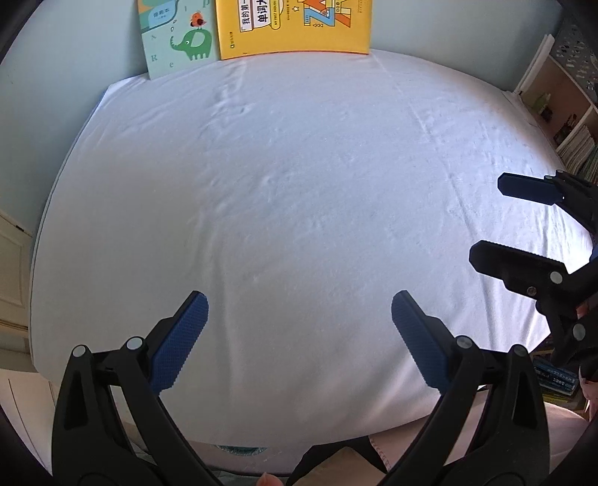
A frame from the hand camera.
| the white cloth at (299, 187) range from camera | 0.243 meters. |
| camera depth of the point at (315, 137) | 0.273 meters. |
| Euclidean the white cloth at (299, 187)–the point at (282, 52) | 0.359 meters. |
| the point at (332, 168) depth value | 0.255 meters. |
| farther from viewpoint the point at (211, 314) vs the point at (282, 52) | The point at (282, 52). |
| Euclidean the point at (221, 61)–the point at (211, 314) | 0.475 meters. |
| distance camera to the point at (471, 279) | 0.206 meters. |
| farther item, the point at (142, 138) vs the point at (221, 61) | The point at (221, 61). |
